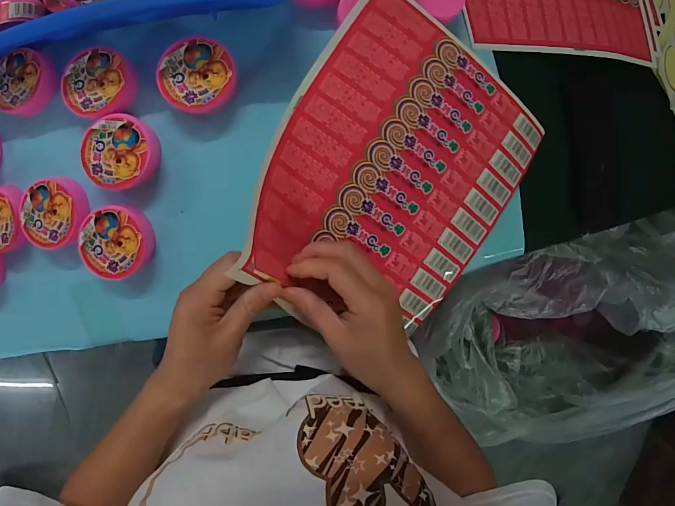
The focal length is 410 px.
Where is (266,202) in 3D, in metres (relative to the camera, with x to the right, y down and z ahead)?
(-0.049, -0.035, 0.278)

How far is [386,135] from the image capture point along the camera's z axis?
322mm

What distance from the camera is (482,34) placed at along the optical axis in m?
0.335

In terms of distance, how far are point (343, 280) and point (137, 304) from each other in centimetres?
19.8

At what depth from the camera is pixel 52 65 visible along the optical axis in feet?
0.916

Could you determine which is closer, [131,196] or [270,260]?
[270,260]

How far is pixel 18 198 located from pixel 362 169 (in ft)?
0.992

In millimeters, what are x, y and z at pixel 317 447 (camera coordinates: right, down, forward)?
(-8, 120, 231)

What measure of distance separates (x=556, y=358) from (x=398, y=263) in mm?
558

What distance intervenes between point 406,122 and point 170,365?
10.42 inches

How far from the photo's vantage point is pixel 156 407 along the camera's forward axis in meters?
0.264

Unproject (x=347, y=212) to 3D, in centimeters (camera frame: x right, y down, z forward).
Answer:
(0.8, -3.3, 33.1)

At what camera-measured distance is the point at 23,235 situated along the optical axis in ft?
0.919

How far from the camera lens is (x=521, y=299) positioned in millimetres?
549

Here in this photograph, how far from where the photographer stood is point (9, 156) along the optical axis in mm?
286

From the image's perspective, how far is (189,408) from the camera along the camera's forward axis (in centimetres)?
26.4

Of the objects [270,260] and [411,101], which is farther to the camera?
[411,101]

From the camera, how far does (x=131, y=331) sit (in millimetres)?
341

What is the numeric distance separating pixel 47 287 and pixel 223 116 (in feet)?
0.773

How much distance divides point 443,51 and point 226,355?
0.297 meters
